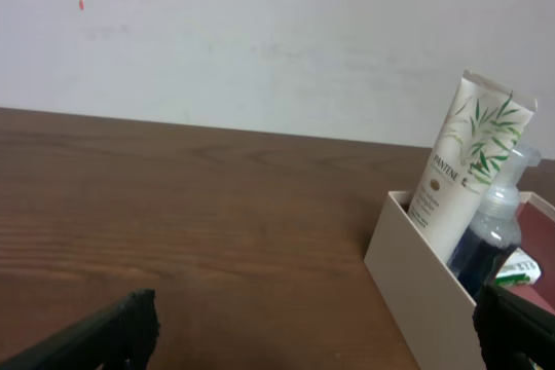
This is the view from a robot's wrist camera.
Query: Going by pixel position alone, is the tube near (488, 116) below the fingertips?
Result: no
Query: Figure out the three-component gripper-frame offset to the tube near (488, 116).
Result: right: 4.9 inches, up: 0.6 inches, forward: 6.1 inches
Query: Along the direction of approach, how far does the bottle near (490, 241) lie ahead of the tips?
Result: 6.2 inches
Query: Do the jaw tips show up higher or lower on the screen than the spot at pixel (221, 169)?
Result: lower
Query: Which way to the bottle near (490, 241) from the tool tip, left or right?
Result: right
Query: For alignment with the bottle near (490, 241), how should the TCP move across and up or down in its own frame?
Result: right: 5.9 inches, down: 3.6 inches
